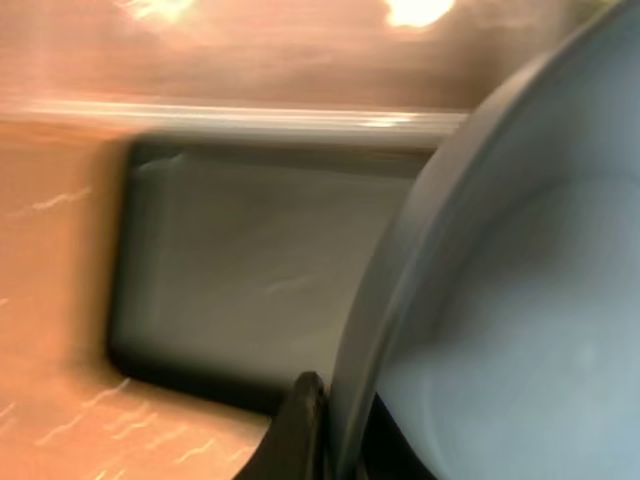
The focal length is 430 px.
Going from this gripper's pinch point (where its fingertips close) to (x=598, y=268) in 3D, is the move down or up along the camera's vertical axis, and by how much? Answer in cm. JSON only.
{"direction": "up", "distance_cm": 2.5}

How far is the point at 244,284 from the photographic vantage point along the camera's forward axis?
340mm

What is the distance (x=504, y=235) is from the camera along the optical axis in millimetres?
126

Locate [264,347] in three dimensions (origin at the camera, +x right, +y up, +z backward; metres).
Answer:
(-0.042, -0.082, -0.334)

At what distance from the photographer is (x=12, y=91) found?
420 mm

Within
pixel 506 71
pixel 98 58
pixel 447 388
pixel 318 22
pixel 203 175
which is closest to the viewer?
pixel 447 388

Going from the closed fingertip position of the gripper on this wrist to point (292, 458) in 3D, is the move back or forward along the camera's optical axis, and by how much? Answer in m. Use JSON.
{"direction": "back", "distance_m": 0.036}

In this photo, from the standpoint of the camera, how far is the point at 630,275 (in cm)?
13.6

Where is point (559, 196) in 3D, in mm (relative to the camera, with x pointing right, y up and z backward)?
(72, 13, -127)

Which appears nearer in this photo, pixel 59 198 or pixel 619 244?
pixel 619 244

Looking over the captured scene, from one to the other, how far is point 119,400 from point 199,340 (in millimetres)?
97

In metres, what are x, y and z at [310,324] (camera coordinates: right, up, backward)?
(-0.007, -0.063, -0.323)

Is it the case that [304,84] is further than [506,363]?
Yes

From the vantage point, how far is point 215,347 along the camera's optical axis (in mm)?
347

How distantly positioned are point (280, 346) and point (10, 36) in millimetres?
396

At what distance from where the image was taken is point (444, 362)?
0.13 metres

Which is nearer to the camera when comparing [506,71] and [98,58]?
[506,71]

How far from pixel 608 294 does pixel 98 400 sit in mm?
397

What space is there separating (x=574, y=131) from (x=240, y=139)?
0.869 feet

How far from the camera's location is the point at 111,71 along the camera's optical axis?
0.39 m

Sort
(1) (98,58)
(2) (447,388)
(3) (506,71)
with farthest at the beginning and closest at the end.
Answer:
(1) (98,58) → (3) (506,71) → (2) (447,388)

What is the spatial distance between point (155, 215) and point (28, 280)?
0.15 metres

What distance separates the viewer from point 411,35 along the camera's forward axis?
306mm

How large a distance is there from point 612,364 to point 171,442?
1.100ft

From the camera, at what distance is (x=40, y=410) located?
40.1 cm

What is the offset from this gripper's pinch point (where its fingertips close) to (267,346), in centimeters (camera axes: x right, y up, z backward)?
(-4.2, -4.7, -23.8)

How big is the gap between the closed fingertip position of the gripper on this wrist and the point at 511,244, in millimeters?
71
